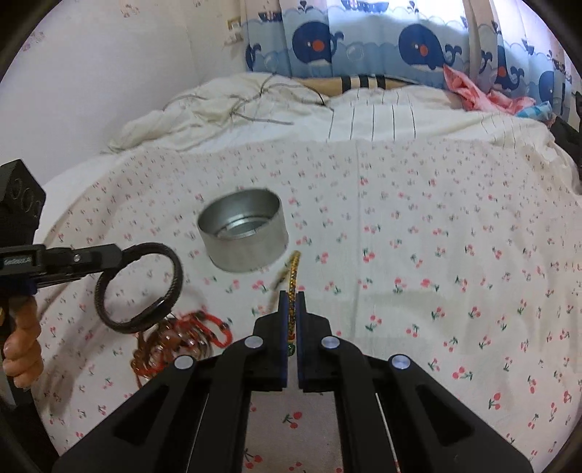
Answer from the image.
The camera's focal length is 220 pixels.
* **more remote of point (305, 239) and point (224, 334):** point (305, 239)
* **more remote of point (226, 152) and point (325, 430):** point (226, 152)
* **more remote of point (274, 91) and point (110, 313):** point (274, 91)
